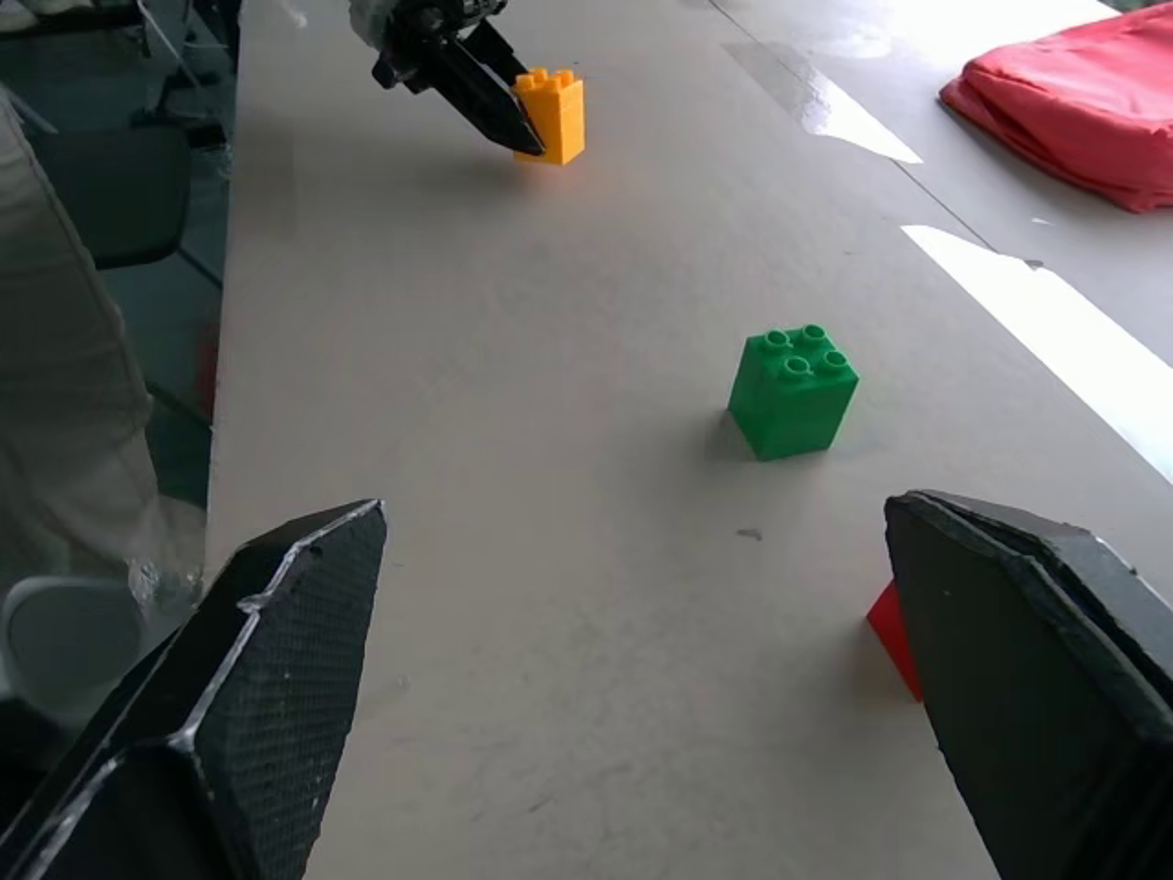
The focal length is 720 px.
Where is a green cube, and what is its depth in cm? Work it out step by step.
Location: (796, 384)
Edges: (730, 402), (858, 378)
Span in the image = sqrt((858 - 730)^2 + (402 - 378)^2) = 130 px
Real span ≈ 4.8 cm
Distance from the camera = focal length * real span / span in the image = 720 * 4.8 / 130 = 26.6 cm
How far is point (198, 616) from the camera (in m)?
0.066
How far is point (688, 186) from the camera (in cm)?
40.5
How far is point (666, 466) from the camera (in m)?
0.265
